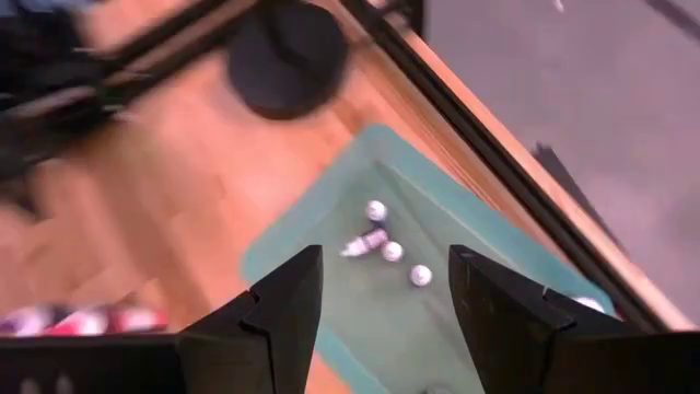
Is the gripper lined up with the tiny white-capped bottle near (375, 236) to within 5 cm? Write 1 for yes and 0 for no.

0

How far forward, along the gripper's axis, is the tiny white-capped bottle near (375, 236) from the tips of the jaws, in centimetres?

21.7

